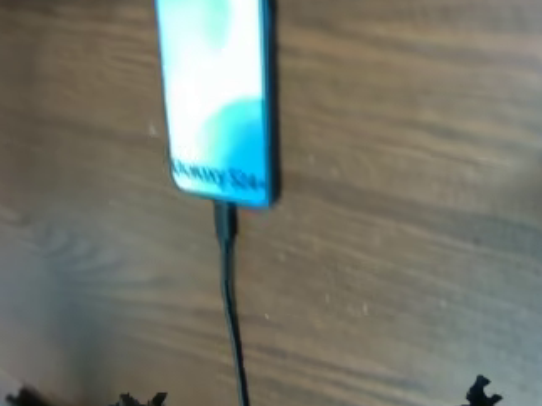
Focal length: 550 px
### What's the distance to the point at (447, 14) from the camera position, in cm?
Roughly 20.9 cm.

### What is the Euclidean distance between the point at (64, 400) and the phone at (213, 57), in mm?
Roughly 382 mm.

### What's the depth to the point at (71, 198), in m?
Depth: 0.416 m.

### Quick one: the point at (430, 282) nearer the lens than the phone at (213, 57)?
Yep.

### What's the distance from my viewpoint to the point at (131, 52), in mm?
Close to 333 mm.

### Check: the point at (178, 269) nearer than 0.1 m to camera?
Nope.

